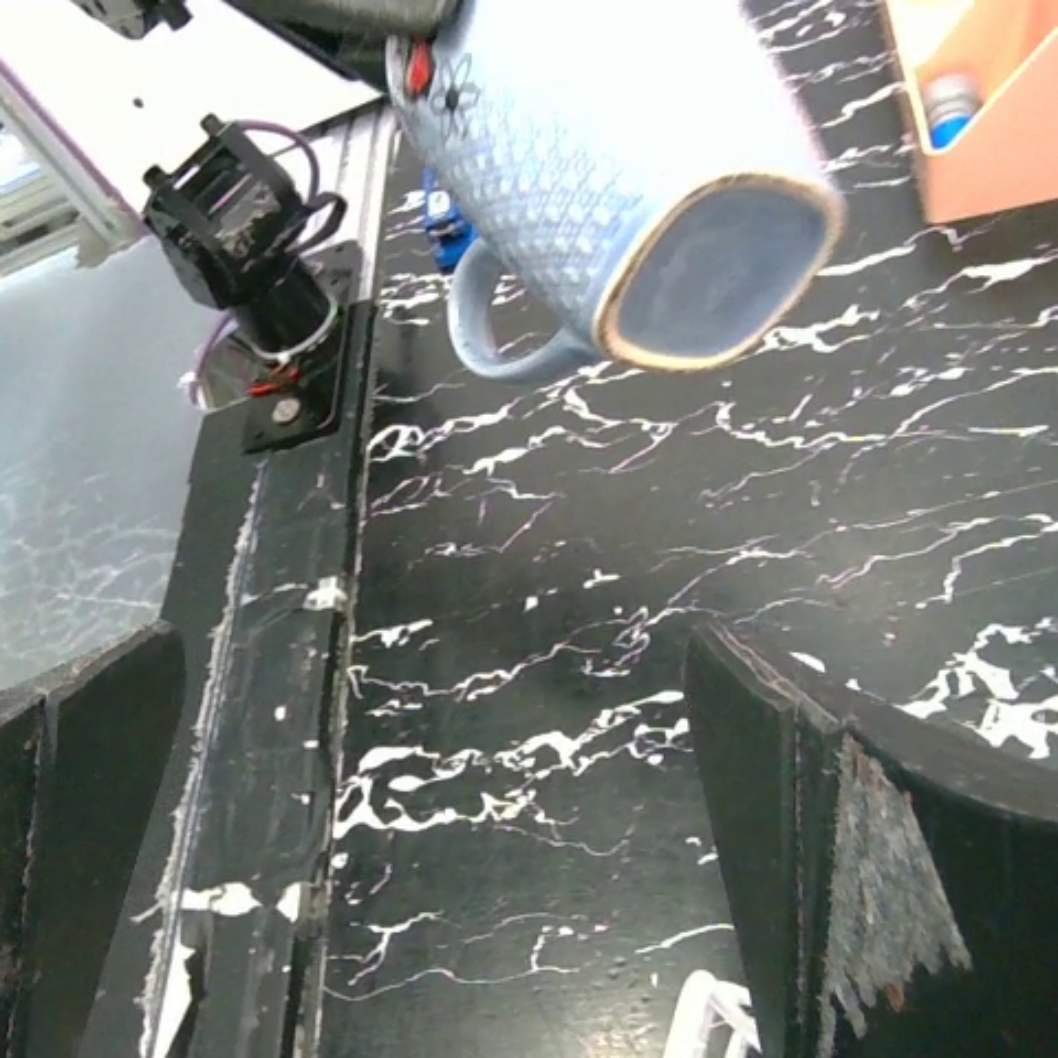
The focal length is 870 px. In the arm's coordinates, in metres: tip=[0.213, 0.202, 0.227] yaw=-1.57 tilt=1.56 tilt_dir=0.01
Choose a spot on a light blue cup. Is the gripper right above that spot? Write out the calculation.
Light blue cup: pixel (624, 148)
Spot straight below the gripper: (673, 937)
Error right in the picture ≈ 0.051 m (measured parallel to the ground, though from here the point appears left of the landing spot)
Error up in the picture ≈ 0.054 m
Picture right, in the arm's axes = (cos(yaw), sin(yaw)) = (cos(-1.57), sin(-1.57)) = (0.001, -1.000)
Picture up, in the arm's axes = (-sin(yaw), cos(yaw)) = (1.000, 0.001)
Move = error right · picture right + error up · picture up = 0.051 · (0.001, -1.000) + 0.054 · (1.000, 0.001) = (0.054, -0.051) m
New position = tip + move = (0.213, 0.202) + (0.054, -0.051) = (0.267, 0.151) m
Distance to move = √(0.054² + (-0.051)²) = 0.074 m
Lined up (within 0.02 m)? 0.074 ≥ 0.02, so no
